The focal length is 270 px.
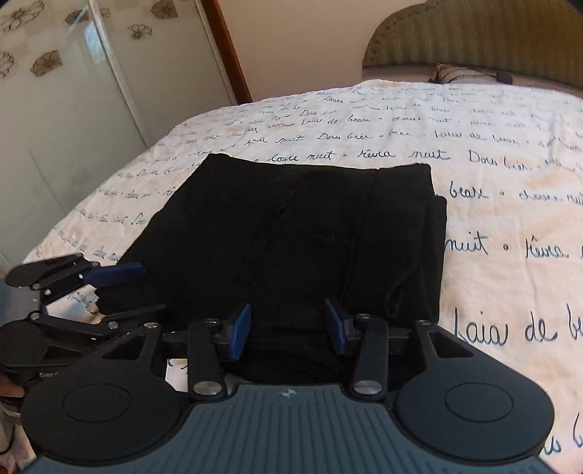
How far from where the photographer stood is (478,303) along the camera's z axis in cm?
12.9

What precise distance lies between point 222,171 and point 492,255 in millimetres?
277

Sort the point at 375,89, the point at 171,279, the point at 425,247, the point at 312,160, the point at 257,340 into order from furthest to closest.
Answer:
the point at 375,89, the point at 312,160, the point at 171,279, the point at 425,247, the point at 257,340

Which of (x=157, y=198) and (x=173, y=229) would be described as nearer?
(x=173, y=229)

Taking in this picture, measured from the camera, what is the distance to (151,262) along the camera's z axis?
224 millimetres

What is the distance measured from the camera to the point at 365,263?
15.0 cm

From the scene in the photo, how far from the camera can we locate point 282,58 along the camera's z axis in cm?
128.7

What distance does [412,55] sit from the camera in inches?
38.55

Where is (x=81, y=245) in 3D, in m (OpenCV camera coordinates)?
(-0.330, -0.002, 0.338)

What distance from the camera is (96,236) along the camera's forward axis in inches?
13.56

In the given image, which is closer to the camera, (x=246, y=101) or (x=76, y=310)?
(x=76, y=310)

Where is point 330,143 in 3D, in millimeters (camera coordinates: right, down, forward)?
(52, -135, 338)

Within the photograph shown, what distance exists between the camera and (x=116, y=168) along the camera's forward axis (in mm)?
872

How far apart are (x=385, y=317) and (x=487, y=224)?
120mm

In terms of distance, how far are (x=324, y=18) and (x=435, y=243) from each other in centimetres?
147.1

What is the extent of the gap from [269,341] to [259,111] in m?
0.594

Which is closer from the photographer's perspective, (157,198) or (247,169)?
(247,169)

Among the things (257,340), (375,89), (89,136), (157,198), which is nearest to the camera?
(257,340)

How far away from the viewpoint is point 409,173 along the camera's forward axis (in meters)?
0.191

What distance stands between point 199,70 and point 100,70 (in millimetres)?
626

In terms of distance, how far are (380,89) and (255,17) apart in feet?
3.959

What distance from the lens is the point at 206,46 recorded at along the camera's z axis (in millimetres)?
1208

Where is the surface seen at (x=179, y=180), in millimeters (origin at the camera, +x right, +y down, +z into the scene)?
(-171, -103, 388)
